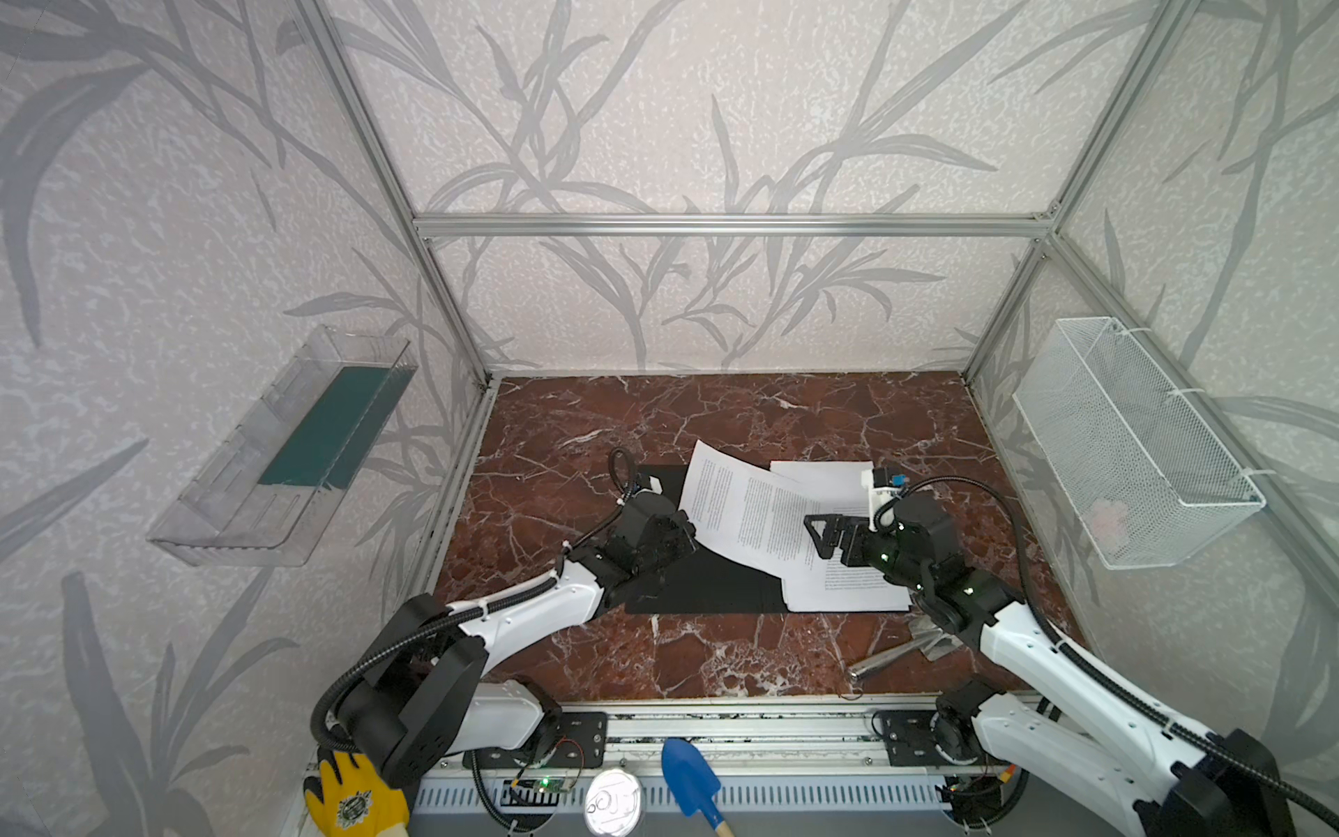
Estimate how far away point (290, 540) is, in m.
0.549
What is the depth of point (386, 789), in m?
0.694
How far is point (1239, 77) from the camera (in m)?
0.657
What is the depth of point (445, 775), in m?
0.734
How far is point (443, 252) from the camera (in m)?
1.016
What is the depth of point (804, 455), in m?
1.097
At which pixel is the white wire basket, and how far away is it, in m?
(1177, 498), 0.601 m
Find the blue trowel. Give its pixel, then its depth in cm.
(692, 780), 71.9 cm
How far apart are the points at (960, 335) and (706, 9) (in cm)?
85.3
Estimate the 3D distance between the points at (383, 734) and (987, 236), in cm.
118.6
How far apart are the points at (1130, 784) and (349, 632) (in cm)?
103.1
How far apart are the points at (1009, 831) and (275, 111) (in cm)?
137.8
